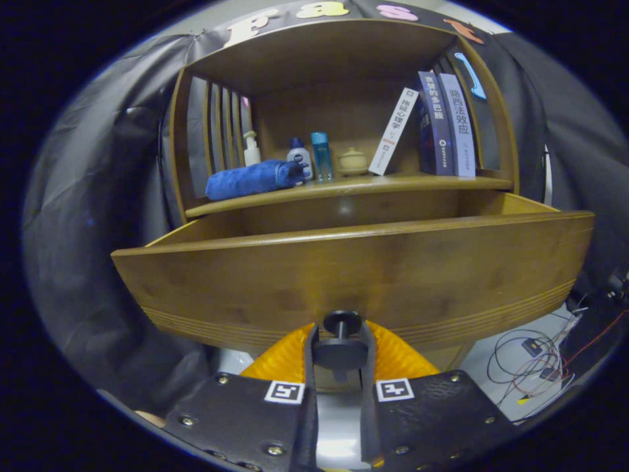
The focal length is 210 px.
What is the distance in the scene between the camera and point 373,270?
12.1cm

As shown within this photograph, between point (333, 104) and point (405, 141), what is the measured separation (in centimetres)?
24.9

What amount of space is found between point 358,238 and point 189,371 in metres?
0.953

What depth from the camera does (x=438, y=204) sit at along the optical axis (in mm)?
351

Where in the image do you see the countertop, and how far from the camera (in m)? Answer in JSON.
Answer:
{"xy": [350, 187], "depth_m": 0.267}

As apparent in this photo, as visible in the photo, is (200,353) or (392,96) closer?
(392,96)

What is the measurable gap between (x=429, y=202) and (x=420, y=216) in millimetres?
33

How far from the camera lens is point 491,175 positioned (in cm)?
25.6

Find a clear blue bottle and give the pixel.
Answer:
(320,155)

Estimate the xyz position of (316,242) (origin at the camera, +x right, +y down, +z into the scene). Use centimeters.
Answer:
(0.1, 0.4, 12.1)

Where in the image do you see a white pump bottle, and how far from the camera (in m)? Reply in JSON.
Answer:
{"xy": [251, 149], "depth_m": 0.514}

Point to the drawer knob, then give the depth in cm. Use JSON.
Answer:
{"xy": [342, 322], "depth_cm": 12.9}

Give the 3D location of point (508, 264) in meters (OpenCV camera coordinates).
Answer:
(0.133, 0.021, 0.102)

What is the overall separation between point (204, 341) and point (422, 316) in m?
0.211

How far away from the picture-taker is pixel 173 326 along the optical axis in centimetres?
18.4

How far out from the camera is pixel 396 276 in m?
0.119

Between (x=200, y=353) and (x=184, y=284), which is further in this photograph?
(x=200, y=353)

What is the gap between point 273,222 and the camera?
417 mm

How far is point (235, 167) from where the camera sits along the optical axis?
49.0cm

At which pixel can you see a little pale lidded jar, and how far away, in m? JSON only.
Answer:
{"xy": [352, 160], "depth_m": 0.475}

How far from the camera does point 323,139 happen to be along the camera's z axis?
19.11 inches

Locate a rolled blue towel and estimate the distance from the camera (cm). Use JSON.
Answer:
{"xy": [251, 179], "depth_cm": 34.3}

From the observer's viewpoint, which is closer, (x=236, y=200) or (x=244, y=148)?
(x=236, y=200)
